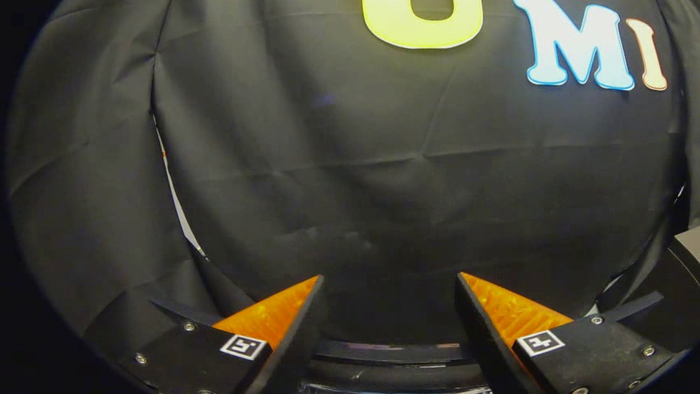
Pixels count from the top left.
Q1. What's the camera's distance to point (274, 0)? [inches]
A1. 16.4 in

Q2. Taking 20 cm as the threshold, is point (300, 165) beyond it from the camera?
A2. yes

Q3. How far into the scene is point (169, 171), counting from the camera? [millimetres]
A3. 509 mm

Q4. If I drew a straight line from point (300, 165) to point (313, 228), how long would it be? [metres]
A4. 0.179 m

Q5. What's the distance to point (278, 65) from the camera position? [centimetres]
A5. 48.9 cm

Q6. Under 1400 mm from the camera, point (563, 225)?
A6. yes

